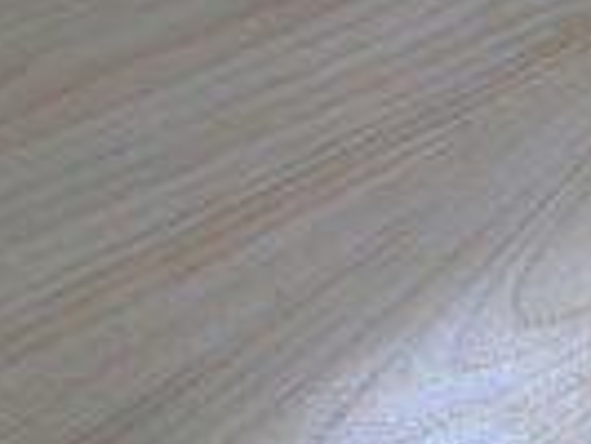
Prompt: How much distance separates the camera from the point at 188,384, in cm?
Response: 11.5 centimeters

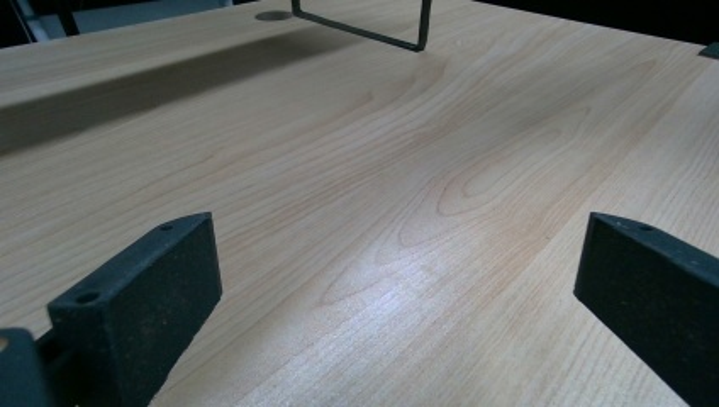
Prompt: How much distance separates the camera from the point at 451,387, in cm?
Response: 9.0 centimeters

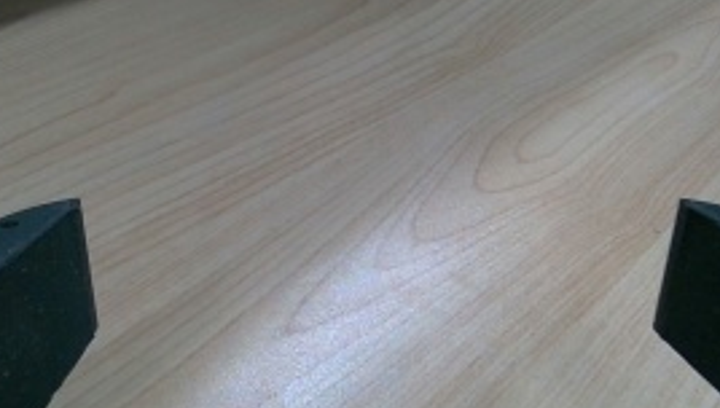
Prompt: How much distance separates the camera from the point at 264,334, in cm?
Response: 10.6 centimeters

